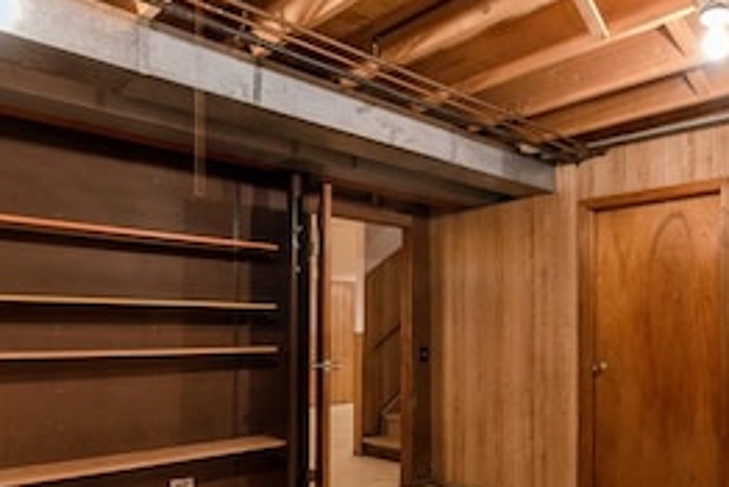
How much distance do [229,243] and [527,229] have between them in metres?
1.89

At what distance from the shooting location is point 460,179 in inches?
163

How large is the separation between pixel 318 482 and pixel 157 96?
216cm

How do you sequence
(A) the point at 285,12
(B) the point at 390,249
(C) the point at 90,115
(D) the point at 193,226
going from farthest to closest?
1. (B) the point at 390,249
2. (D) the point at 193,226
3. (C) the point at 90,115
4. (A) the point at 285,12

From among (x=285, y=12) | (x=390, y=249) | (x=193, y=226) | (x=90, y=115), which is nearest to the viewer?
(x=285, y=12)

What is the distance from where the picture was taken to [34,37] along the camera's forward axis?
112 inches

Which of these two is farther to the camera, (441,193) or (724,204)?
(441,193)

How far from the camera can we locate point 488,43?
3.18 meters

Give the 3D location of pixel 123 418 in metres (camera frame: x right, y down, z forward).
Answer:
(-1.24, 1.01, 4.05)

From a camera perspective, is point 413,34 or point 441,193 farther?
point 441,193

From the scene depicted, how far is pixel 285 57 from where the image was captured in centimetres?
341

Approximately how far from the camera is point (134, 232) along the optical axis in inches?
157

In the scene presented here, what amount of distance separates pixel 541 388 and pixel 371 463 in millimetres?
2485

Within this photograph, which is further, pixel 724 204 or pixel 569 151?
pixel 569 151

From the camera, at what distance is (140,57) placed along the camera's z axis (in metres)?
3.04

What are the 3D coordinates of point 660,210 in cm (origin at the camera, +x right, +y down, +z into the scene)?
(180, -21, 361)

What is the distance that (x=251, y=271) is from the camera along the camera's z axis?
178 inches

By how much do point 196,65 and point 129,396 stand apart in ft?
6.41

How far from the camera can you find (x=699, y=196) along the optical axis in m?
3.41

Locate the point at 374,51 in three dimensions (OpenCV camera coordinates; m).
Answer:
(0.11, -0.89, 3.31)

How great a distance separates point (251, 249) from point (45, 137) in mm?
1112

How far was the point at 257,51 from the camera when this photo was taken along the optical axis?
3244 mm

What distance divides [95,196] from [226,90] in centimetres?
128
